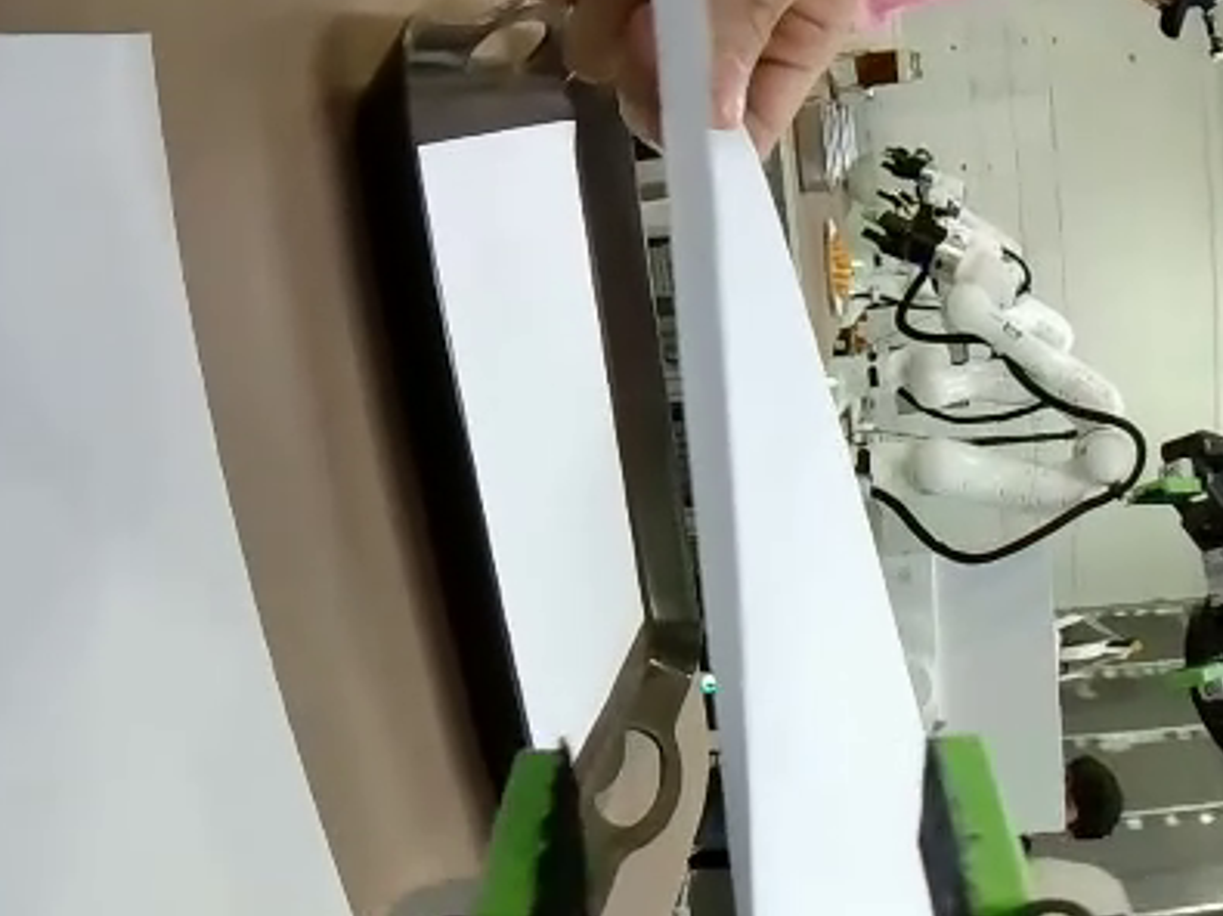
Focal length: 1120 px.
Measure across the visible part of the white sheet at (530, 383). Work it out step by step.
Real span: about 29.6 cm
Opposite edges: (495, 134), (581, 741)
Apparent span = sqrt((581 - 495)^2 + (741 - 134)^2) = 613 px
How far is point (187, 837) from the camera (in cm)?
25.5
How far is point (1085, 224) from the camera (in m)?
4.855
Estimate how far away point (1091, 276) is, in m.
4.906
